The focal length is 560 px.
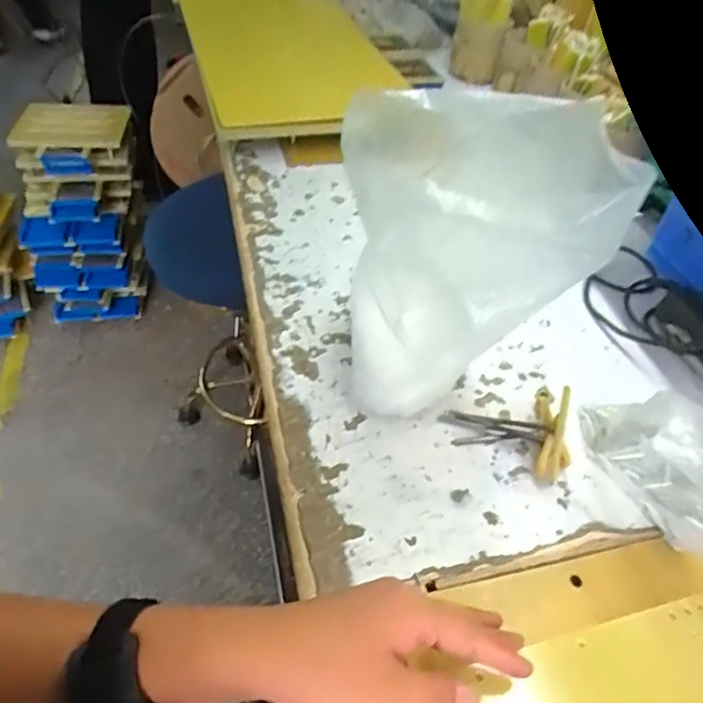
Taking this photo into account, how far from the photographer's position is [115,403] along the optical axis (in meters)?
1.383

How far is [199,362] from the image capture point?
1.578 m

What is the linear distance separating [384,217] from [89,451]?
1150mm

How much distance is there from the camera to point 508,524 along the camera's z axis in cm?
41.8

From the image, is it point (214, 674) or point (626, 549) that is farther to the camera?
point (626, 549)

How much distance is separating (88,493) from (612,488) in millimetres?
1147

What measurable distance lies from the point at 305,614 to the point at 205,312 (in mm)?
1383

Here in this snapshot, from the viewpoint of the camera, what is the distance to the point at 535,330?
56.8 cm

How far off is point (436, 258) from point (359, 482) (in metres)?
0.181

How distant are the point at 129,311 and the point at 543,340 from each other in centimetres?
129.4

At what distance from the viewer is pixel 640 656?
33.0cm

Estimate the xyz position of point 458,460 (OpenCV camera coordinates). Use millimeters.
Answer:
(87, 89, 454)

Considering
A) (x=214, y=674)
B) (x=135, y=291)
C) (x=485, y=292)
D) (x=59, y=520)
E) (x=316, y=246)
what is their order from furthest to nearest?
(x=135, y=291) > (x=59, y=520) > (x=316, y=246) > (x=485, y=292) > (x=214, y=674)

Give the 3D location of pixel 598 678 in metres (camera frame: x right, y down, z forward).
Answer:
(0.141, 0.187, 0.319)

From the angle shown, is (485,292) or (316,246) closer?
(485,292)

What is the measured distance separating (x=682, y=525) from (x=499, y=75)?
79.4cm

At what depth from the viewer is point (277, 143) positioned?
0.785 meters

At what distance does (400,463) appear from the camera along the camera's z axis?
0.448 m

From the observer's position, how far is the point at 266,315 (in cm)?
55.4

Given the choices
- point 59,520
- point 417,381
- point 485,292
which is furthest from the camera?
point 59,520

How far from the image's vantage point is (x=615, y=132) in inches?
27.65

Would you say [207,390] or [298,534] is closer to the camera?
[298,534]

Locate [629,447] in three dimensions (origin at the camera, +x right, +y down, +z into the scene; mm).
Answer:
(228, 79, 457)
